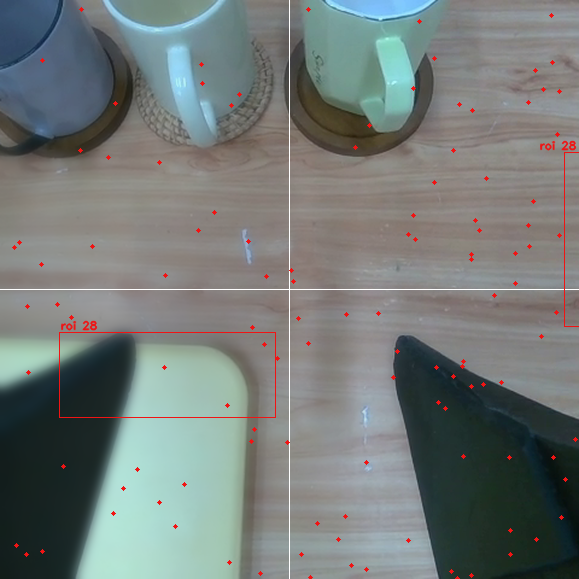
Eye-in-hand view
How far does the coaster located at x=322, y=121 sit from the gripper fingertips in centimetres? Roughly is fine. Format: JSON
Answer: {"answer_cm": 24}
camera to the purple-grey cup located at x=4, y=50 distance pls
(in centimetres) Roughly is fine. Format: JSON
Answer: {"answer_cm": 29}
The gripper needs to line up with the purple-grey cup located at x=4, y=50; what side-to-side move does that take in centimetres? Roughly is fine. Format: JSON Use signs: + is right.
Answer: {"right_cm": -16}
